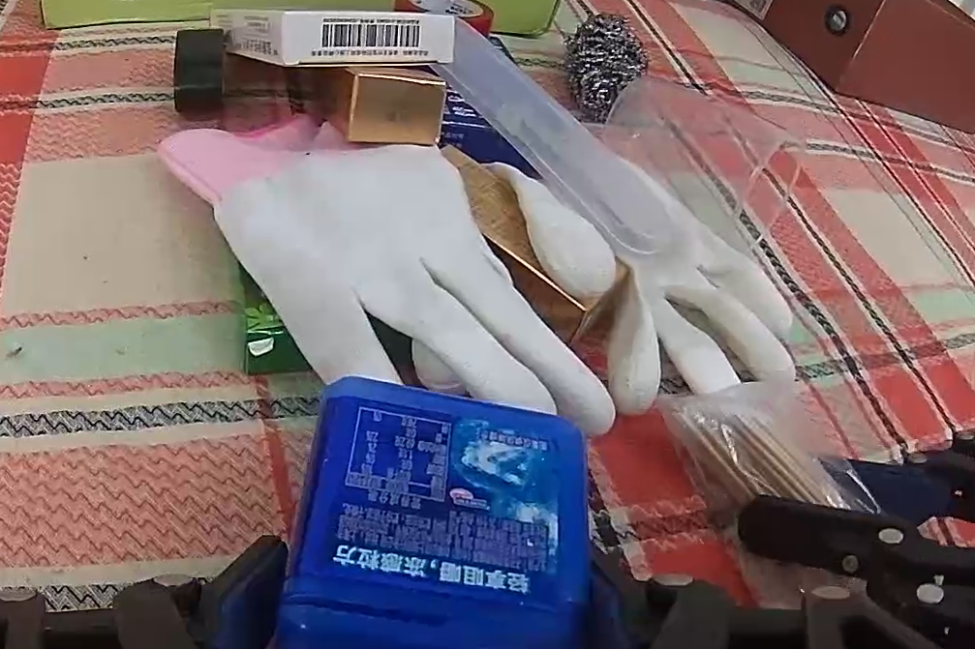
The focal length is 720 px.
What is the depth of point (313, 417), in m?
0.20
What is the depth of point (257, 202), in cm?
19.6
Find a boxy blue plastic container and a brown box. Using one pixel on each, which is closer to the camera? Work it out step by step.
Boxy blue plastic container: pixel (435, 594), depth ≈ 11.2 cm
Brown box: pixel (870, 30), depth ≈ 42.1 cm
Comparison: 11.2 < 42.1
Closer to the camera: boxy blue plastic container
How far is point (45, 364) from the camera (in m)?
0.19
